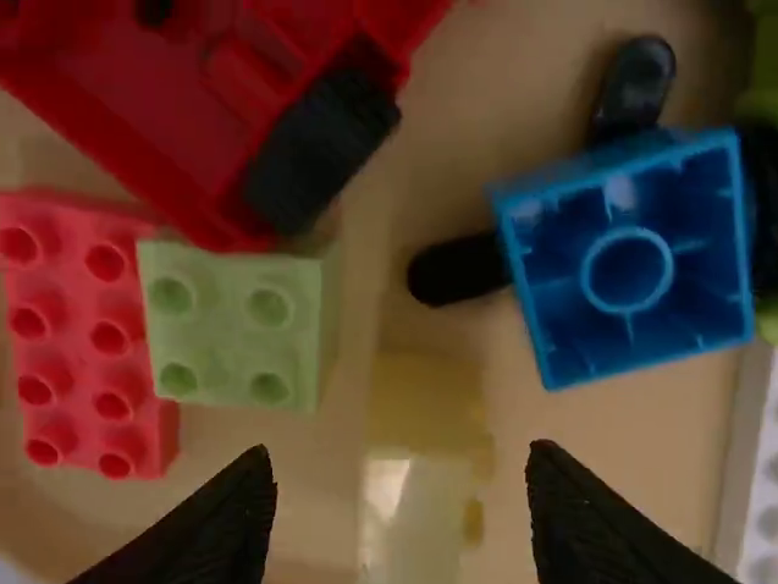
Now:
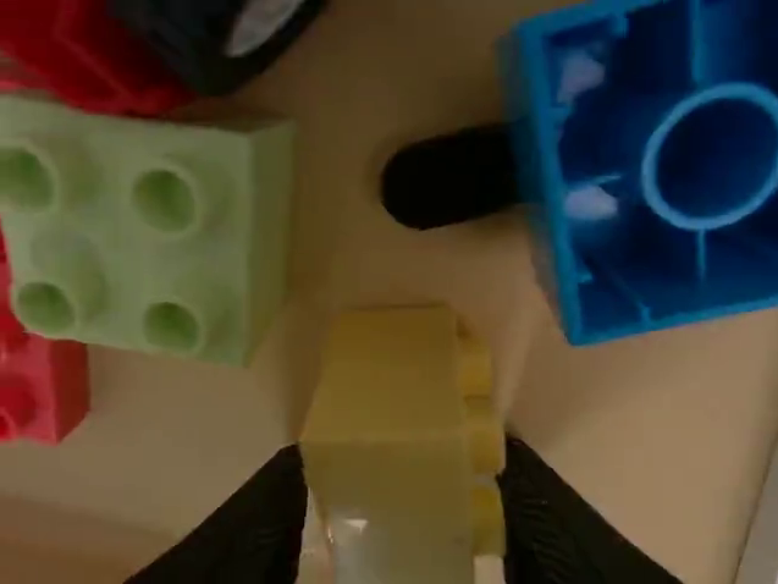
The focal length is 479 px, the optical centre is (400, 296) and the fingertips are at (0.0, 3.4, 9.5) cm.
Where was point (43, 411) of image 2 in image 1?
[151, 452]
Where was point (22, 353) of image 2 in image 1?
[139, 412]
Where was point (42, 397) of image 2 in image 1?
[150, 443]
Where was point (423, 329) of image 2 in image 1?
[441, 376]
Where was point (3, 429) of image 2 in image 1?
[122, 468]
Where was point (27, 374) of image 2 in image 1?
[142, 427]
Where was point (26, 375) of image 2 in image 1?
[142, 428]
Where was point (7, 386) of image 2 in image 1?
[129, 436]
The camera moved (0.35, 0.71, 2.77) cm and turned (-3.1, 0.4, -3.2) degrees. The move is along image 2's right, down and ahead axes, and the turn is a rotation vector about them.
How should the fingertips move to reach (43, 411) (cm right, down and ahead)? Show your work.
Same point in image 1: (151, 452)
Lens distortion: small
With the camera's turn undone = (151, 452) rotated by (3.1, -0.4, 3.2) degrees = (143, 410)
Parallax in x = 143 - 43 = 100 px
Pixels from centre = 143 - 400 = -257 px
Depth = (focal length * move right - pixels from centre * move ahead) / parallax = (479 * 0.35 - (-257) * 2.77) / 100 = (167.65 - (-711.89)) / 100 = 879.54 / 100 = 8.8 cm
Right of the camera = (x - centre x) * depth / focal length = (43 - 400) * 8.8 / 479 = -6.6 cm
Down from the camera = (y - centre y) * depth / focal length = (411 - 296) * 8.8 / 479 = 2.1 cm
Offset = (right, down, depth) - fingertips = (-6.6, 2.1, 8.8) - (0.0, 3.4, 9.5) = (-6.6, -1.3, -0.7) cm
Between the fingers? no
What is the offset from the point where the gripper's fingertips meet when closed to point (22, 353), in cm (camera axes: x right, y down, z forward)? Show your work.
Same point in image 1: (139, 412)
Lens distortion: small
With the camera's turn undone = (139, 412) rotated by (3.1, -0.4, 3.2) degrees = (132, 371)
Parallax in x = 132 - 22 = 110 px
Pixels from centre = 132 - 400 = -268 px
Depth = (focal length * move right - pixels from centre * move ahead) / parallax = (479 * 0.35 - (-268) * 2.77) / 110 = (167.65 - (-742.36)) / 110 = 910.01 / 110 = 8.3 cm
Right of the camera = (x - centre x) * depth / focal length = (22 - 400) * 8.3 / 479 = -6.5 cm
Down from the camera = (y - centre y) * depth / focal length = (353 - 296) * 8.3 / 479 = 1.0 cm
Offset = (right, down, depth) - fingertips = (-6.5, 1.0, 8.3) - (0.0, 3.4, 9.5) = (-6.5, -2.4, -1.2) cm
Between the fingers? no
